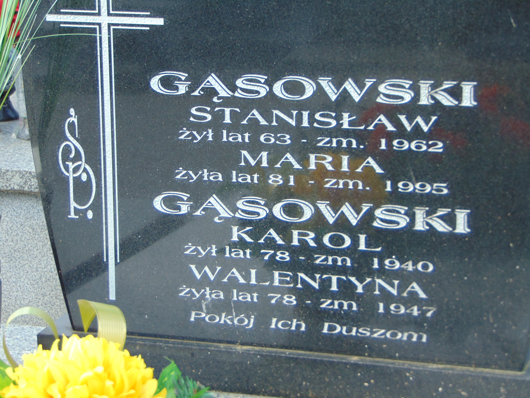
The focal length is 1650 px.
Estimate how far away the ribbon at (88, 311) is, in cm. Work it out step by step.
Opposite edges: (2, 339), (125, 320)
True size ≈ 15.8 cm
Size in pixels = √((125 − 2)² + (339 − 320)²) = 124 px
Distance from the camera = focal length × true size ÷ size in pixels = 1650 × 15.8 ÷ 124 = 210.2 cm
